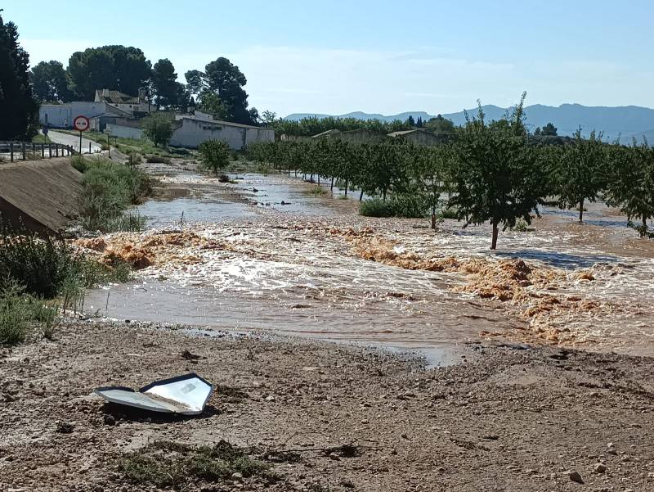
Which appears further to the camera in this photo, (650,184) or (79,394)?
(650,184)

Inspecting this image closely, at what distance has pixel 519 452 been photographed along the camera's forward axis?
7227 millimetres

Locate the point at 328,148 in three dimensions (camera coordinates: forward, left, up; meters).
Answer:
(66.56, -0.10, 7.86)

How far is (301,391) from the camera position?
29.5 feet

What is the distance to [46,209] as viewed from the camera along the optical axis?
1075 inches

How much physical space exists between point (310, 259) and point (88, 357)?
12.4 meters

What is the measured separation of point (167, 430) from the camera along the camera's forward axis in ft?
23.9

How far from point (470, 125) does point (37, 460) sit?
22.3 metres

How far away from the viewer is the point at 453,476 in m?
6.57

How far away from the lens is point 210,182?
64.0m

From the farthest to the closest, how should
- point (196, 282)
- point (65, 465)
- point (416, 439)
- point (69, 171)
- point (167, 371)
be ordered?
point (69, 171) → point (196, 282) → point (167, 371) → point (416, 439) → point (65, 465)

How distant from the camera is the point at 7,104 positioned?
56.1 m

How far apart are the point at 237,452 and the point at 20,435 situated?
1865 millimetres

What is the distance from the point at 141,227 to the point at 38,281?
1467cm

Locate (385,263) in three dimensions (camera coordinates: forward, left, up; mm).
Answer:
(22250, -1579, -464)

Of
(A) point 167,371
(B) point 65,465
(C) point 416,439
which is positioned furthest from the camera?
(A) point 167,371

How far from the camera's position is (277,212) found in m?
39.0

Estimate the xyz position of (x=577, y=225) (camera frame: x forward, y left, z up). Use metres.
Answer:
(37.16, -11.30, 0.92)

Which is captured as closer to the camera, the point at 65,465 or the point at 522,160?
the point at 65,465

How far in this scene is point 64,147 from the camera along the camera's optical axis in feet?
161

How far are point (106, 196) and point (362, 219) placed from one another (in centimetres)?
1125

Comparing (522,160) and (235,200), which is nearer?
(522,160)

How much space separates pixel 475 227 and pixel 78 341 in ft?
83.7
